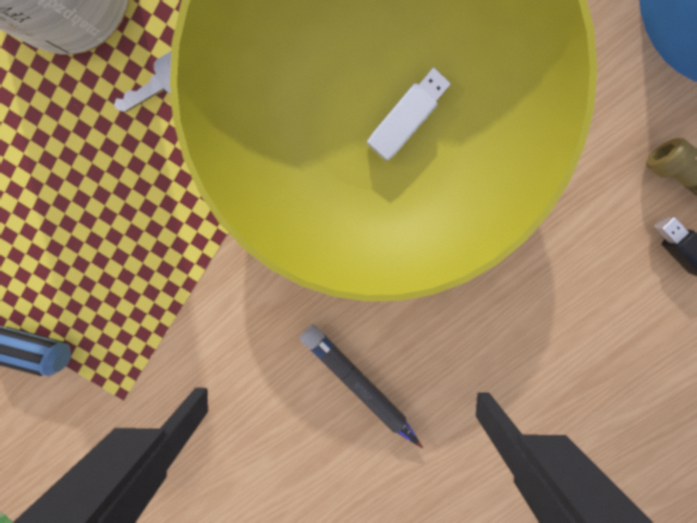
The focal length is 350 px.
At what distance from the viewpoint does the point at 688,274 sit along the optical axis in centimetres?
20.1

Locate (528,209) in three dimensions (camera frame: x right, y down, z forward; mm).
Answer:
(81, -23, 157)

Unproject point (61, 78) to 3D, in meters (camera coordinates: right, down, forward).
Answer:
(-0.154, -0.098, 0.187)

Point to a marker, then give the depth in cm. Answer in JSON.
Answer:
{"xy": [357, 382], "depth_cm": 20.2}

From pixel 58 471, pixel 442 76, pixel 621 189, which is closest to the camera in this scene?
pixel 442 76

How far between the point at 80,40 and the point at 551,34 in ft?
0.73

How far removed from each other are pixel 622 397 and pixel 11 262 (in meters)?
0.38

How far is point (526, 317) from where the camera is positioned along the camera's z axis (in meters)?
0.21

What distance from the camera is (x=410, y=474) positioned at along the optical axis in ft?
0.74

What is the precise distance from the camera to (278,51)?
0.17 meters

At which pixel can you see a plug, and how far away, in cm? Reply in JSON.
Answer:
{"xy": [407, 116], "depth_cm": 17.4}

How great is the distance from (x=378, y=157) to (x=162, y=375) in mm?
184

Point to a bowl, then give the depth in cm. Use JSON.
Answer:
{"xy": [320, 101], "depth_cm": 18.4}

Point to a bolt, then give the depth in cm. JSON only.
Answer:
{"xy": [675, 162], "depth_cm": 17.5}

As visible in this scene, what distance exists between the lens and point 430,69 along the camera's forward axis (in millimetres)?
181

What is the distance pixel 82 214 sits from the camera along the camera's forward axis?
0.20 metres

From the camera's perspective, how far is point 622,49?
7.18 inches

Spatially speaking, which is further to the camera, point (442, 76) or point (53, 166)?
point (53, 166)

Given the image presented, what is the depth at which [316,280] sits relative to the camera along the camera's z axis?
0.522ft

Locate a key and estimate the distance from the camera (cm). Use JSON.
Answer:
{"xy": [149, 88], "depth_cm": 18.5}

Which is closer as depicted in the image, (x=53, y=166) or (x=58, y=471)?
(x=53, y=166)

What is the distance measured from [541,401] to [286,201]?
0.20 metres
